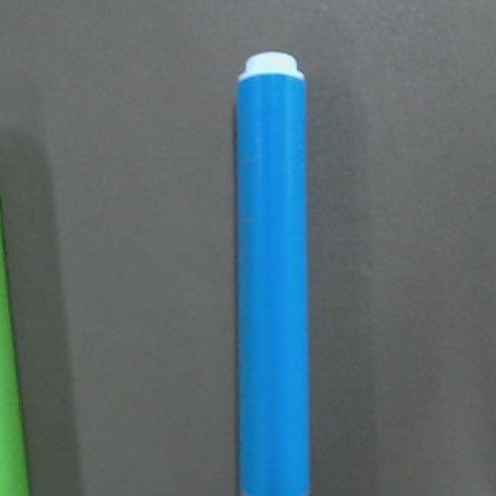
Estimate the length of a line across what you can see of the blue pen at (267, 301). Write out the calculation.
True span ≈ 1.4 cm
Opposite edges: (239, 301), (306, 301)
Span in the image = 306 - 239 = 67 px
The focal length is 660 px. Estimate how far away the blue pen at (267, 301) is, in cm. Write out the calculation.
Depth = focal length · true span / span in the image = 660 · 1.4 / 67 = 13.8 cm
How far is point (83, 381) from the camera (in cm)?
16.3
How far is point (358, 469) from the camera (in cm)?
15.4
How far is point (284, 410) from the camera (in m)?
0.139
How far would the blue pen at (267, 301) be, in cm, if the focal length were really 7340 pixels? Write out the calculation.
Depth = focal length · true span / span in the image = 7340 · 1.4 / 67 = 153.4 cm
